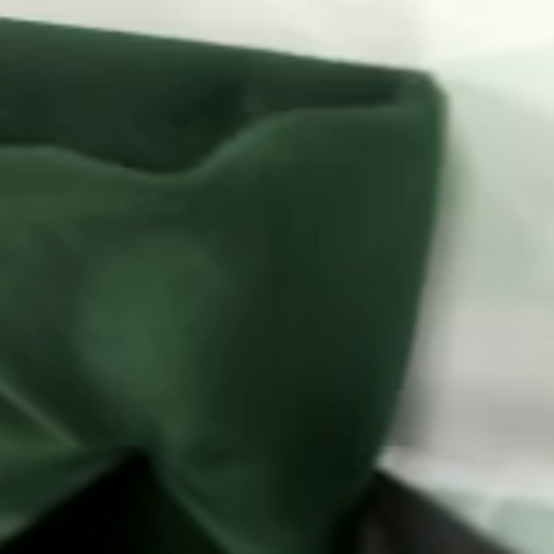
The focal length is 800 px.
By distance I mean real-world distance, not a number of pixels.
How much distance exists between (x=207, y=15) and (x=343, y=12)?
0.03 m

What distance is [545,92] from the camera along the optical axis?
0.413 feet

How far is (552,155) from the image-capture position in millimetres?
129

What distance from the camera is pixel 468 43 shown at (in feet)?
0.42

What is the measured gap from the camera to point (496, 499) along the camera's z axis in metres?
0.16

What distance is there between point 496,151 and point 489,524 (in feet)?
0.27

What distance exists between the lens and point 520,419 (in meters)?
0.15

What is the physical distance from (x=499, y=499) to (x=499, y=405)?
0.075 feet

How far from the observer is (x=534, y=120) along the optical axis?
128 millimetres

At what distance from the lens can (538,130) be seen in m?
0.13

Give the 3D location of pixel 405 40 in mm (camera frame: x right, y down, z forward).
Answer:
(21, -39, 134)

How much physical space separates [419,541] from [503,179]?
65 mm

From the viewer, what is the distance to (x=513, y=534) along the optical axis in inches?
6.51

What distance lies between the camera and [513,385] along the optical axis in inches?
5.96

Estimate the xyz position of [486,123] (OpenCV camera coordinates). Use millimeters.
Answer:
(34, -25, 133)

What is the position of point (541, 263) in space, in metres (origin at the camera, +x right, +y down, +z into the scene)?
(0.045, -0.002, 0.138)

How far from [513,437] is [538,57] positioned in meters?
0.07
